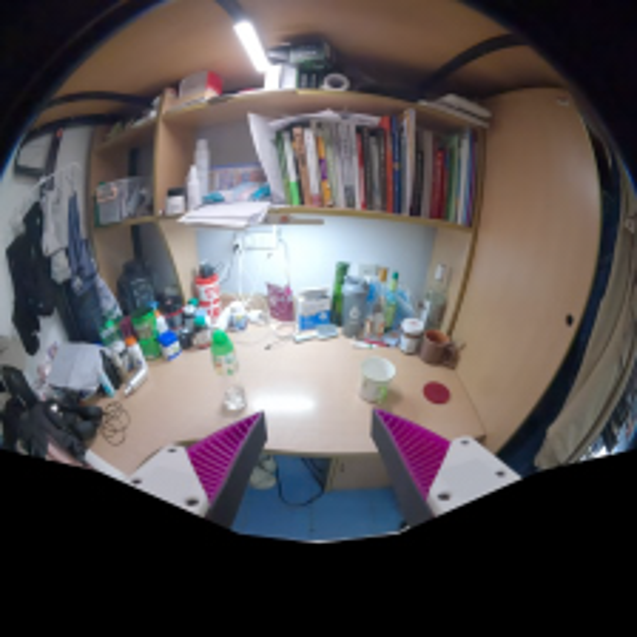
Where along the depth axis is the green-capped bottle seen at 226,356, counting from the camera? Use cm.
51.4

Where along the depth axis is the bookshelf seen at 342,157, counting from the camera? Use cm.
58.1

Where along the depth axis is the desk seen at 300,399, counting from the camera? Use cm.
65.4

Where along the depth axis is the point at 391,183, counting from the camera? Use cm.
59.2

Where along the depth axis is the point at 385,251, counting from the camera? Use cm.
106.4

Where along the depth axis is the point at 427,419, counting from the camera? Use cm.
59.8

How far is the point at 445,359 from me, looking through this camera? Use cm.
81.0

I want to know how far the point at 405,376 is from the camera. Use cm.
75.0

